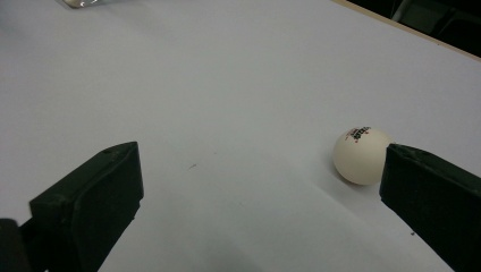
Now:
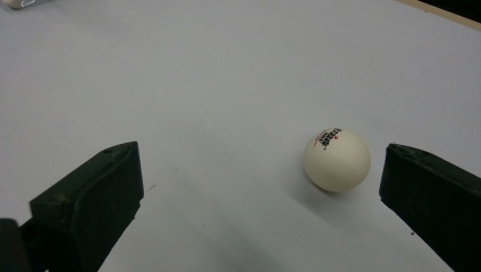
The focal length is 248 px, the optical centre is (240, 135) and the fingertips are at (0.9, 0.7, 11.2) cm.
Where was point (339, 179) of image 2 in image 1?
[368, 170]
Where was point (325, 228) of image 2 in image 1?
[350, 217]
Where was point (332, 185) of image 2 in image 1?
[360, 177]
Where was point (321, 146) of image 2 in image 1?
[353, 139]
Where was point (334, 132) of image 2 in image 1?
[364, 128]
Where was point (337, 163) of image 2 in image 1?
[366, 156]
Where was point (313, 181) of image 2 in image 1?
[341, 174]
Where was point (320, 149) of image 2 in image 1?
[352, 142]
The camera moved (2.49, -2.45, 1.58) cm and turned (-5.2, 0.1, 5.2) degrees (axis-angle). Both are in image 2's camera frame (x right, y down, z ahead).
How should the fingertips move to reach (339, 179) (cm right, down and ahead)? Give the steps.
Same point in image 1: (368, 170)
Lens distortion: small
Without the rotation = (368, 170) rotated by (5.2, -0.1, -5.2) degrees = (368, 136)
Shift in y = 136 − 179 = -43 px
Pixels from centre = 136 − 135 = 1 px
Depth = (focal length × move down − pixels from centre × move ahead) / shift = (248 × (-2.45) − 1 × 1.58) / (-43) = (-607.6 − 1.58) / (-43) = -609.18 / (-43) = 14.2 cm
Right of the camera = (x − centre x) × depth / focal length = (339 − 240) × 14.2 / 248 = 5.7 cm
Down from the camera = (y − centre y) × depth / focal length = (179 − 135) × 14.2 / 248 = 2.5 cm
Offset = (right, down, depth) − fingertips = (5.7, 2.5, 14.2) − (0.9, 0.7, 11.2) = (4.8, 1.8, 3.0) cm
Is that point where the fingertips would close? no
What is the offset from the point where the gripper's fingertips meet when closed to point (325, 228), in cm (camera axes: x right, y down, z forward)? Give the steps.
Same point in image 1: (350, 217)
Lens distortion: small
Without the rotation = (350, 217) rotated by (5.2, -0.1, -5.2) degrees = (353, 183)
Shift in y = 183 − 228 = -45 px
Pixels from centre = 183 − 135 = 48 px
Depth = (focal length × move down − pixels from centre × move ahead) / shift = (248 × (-2.45) − 48 × 1.58) / (-45) = (-607.6 − 75.84) / (-45) = -683.44 / (-45) = 15.2 cm
Right of the camera = (x − centre x) × depth / focal length = (325 − 240) × 15.2 / 248 = 5.2 cm
Down from the camera = (y − centre y) × depth / focal length = (228 − 135) × 15.2 / 248 = 5.7 cm
Offset = (right, down, depth) − fingertips = (5.2, 5.7, 15.2) − (0.9, 0.7, 11.2) = (4.3, 5.0, 4.0) cm
Is that point where the fingertips would close? no
